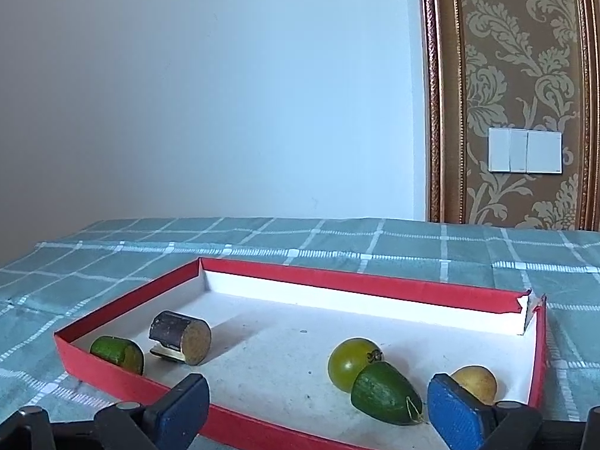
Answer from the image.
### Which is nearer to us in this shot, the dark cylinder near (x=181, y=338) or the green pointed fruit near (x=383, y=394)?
the green pointed fruit

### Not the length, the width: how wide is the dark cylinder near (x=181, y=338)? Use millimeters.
about 32 millimeters

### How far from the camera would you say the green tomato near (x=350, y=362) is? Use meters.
about 0.257 meters

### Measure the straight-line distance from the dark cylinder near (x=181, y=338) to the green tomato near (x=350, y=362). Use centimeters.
about 11.5 centimeters

